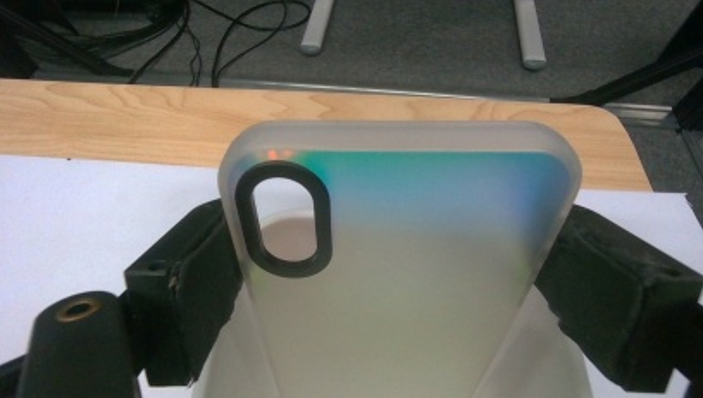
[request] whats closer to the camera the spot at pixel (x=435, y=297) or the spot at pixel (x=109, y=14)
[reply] Weighing the spot at pixel (x=435, y=297) against the spot at pixel (x=109, y=14) for camera distance, the nearer is the spot at pixel (x=435, y=297).
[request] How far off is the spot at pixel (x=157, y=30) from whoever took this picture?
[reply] The camera is separated from the spot at pixel (x=157, y=30) by 1.4m.
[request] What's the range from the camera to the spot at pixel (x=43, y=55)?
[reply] The spot at pixel (x=43, y=55) is at a depth of 1.3m.
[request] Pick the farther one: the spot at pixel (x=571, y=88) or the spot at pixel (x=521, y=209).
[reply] Comparing how far the spot at pixel (x=571, y=88) and the spot at pixel (x=521, y=209) are from the camera, the farther is the spot at pixel (x=571, y=88).
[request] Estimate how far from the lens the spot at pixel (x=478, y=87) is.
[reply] The distance between the camera and the spot at pixel (x=478, y=87) comes out to 1.2m.
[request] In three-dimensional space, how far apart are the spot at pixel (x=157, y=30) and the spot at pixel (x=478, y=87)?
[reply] The spot at pixel (x=478, y=87) lies at a distance from the spot at pixel (x=157, y=30) of about 1.2m.
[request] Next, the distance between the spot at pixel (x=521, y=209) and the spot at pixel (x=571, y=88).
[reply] The direct distance between the spot at pixel (x=521, y=209) and the spot at pixel (x=571, y=88) works out to 1.4m.
